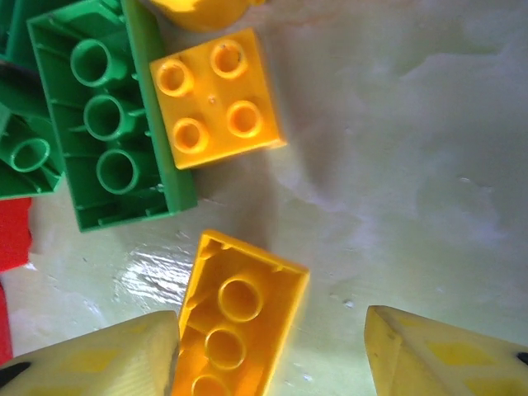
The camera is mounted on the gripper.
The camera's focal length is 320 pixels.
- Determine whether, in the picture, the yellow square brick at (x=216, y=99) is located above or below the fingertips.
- In the picture, the yellow square brick at (x=216, y=99) is above the fingertips.
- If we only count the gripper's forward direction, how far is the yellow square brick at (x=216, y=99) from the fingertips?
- Close to 22 millimeters.
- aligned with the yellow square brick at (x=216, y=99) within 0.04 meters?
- no
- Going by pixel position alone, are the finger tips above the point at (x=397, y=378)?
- Yes.
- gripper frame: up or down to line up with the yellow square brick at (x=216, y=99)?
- For pointing at the yellow square brick at (x=216, y=99), the required vertical shift in the end effector's frame is up.
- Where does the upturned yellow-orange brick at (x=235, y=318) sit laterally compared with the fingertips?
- My estimate is 11 millimeters left.
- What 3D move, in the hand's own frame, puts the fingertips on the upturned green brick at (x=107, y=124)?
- The gripper should go 50 millimeters left, 52 millimeters up and 28 millimeters forward.
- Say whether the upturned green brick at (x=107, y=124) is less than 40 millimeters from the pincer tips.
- no
